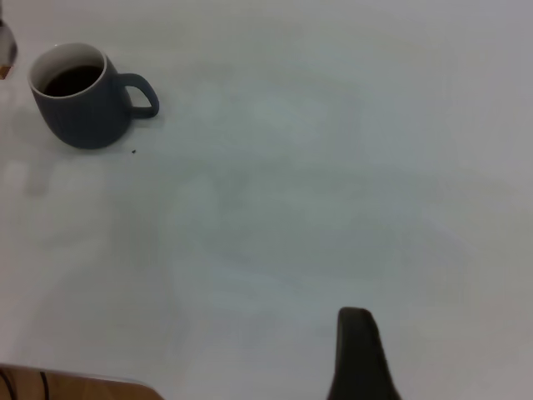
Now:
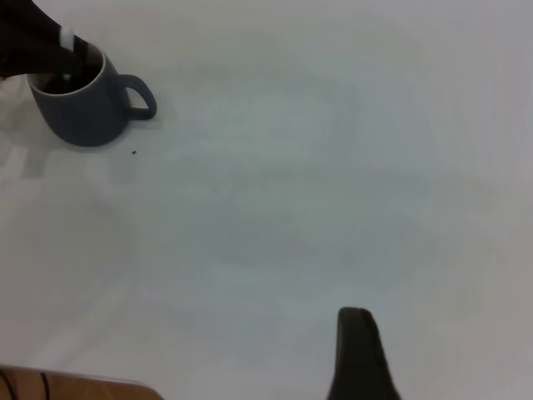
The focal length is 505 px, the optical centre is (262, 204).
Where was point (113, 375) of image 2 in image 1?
[113, 374]
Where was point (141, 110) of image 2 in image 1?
[144, 109]
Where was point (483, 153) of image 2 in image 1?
[484, 154]
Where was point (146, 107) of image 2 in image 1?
[148, 105]
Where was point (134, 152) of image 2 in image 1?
[134, 151]
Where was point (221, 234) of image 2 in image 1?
[222, 234]
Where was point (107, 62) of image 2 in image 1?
[108, 63]
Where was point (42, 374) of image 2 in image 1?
[41, 373]
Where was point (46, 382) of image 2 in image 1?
[45, 381]
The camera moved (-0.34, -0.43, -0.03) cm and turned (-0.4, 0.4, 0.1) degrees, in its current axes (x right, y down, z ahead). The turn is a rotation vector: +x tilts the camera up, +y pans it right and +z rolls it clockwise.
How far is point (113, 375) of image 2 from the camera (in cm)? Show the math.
In image 1: (113, 374)
Lens distortion: small
Corrected for the turn = (113, 374) rotated by (0.4, -0.4, -0.1) degrees = (110, 371)
Parallax in y = 371 - 375 = -4 px, too small to triangulate
Estimated depth ≈ 46.3 cm
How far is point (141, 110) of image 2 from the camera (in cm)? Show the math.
In image 1: (144, 109)
Lens distortion: small
Corrected for the turn = (144, 109) rotated by (0.4, -0.4, -0.1) degrees = (140, 105)
Parallax in y = 105 - 110 = -5 px, too small to triangulate
Estimated depth ≈ 59.9 cm
